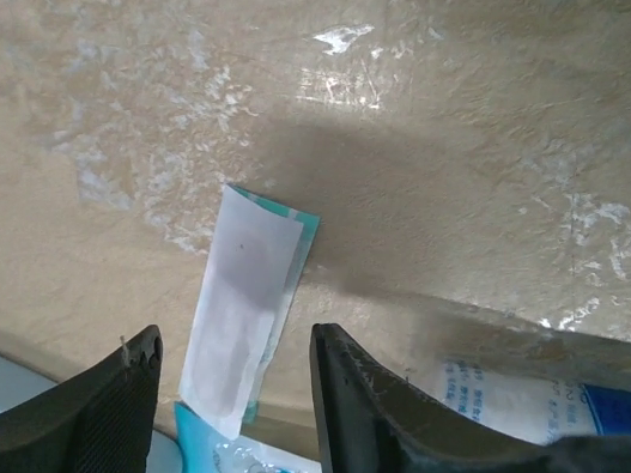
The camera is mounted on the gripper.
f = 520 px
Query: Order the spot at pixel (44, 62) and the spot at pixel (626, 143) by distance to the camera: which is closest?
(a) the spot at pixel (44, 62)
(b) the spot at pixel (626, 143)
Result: b
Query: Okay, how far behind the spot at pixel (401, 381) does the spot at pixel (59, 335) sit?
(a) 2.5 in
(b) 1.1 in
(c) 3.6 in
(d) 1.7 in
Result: c
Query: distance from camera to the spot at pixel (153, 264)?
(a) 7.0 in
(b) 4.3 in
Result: a
